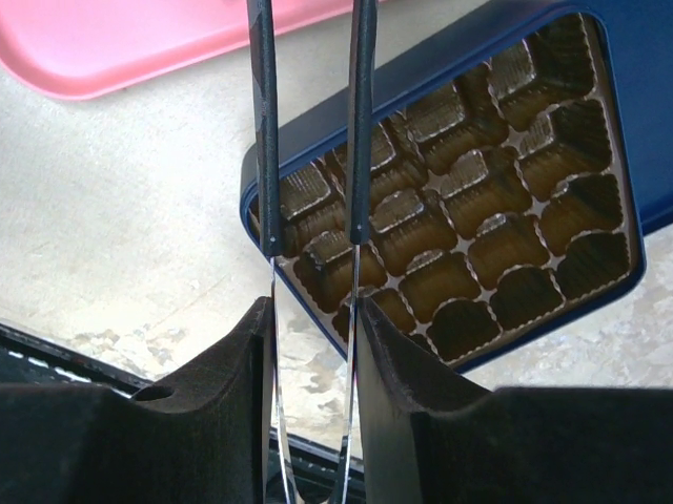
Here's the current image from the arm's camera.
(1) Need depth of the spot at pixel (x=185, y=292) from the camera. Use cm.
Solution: ~30.2 centimeters.
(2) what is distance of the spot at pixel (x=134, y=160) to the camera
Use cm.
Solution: ~25.1 centimeters.
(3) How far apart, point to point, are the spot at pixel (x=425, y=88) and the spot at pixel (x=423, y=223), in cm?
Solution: ~8.3 centimeters.
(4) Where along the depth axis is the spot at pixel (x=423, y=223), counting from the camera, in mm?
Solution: ~260 millimeters.
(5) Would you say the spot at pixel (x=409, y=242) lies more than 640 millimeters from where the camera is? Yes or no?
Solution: No.
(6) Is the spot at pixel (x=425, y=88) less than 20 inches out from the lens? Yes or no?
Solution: Yes.
